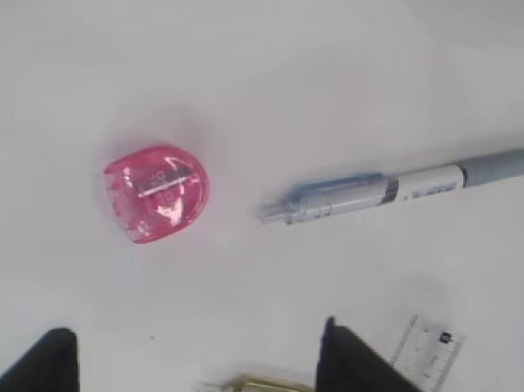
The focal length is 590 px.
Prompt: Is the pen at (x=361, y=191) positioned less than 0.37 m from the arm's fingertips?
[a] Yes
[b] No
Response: [a] Yes

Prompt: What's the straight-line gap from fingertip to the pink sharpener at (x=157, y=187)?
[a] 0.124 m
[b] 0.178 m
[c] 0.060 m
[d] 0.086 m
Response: [a] 0.124 m

